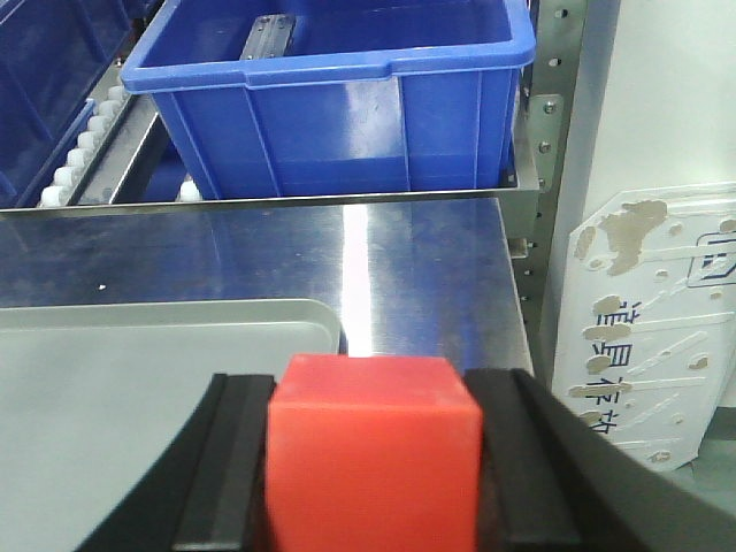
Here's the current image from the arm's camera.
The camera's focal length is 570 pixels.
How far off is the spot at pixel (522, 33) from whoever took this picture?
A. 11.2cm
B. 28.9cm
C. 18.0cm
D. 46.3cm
D
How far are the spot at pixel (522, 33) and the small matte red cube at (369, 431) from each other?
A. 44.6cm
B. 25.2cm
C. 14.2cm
A
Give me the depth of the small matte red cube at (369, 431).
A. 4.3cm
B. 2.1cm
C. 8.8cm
C
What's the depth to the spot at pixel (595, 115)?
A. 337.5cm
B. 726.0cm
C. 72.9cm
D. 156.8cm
C
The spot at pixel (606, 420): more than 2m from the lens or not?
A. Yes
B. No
B
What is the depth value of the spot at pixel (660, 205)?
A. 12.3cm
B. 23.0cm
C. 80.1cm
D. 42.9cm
C
